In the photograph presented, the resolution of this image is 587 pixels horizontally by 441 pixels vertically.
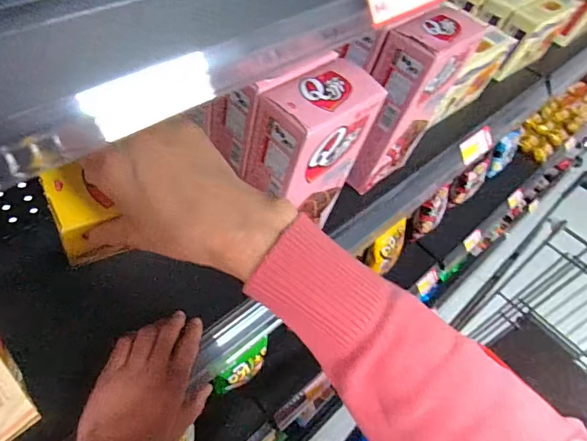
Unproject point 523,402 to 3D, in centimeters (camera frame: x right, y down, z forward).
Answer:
(11.6, 9.3, 24.3)

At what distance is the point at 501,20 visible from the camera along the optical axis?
790 mm

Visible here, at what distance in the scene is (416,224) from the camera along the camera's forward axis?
126.2 cm

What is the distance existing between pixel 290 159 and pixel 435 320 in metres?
0.176

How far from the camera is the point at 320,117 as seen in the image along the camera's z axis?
1.149ft

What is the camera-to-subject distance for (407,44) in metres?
0.456

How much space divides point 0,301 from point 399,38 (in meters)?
0.538

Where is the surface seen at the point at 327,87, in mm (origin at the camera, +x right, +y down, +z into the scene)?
(27, -116, 370)

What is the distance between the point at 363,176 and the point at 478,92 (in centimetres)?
33.3

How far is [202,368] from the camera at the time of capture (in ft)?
1.478

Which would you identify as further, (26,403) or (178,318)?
(178,318)

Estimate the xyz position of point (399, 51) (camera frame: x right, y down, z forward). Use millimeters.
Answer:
(110, -181, 465)

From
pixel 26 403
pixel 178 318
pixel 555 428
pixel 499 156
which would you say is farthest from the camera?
pixel 499 156

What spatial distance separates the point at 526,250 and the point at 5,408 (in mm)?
949

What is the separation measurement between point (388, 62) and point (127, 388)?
0.426 metres

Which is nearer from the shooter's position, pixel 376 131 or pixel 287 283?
pixel 287 283

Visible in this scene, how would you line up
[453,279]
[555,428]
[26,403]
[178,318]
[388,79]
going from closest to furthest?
[555,428], [26,403], [178,318], [388,79], [453,279]

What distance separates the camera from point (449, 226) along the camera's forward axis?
1361 millimetres

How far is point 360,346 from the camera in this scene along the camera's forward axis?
239mm

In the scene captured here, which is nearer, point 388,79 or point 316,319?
point 316,319

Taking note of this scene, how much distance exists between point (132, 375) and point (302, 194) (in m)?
0.232

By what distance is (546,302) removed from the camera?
94.2cm

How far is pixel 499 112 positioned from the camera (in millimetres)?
785
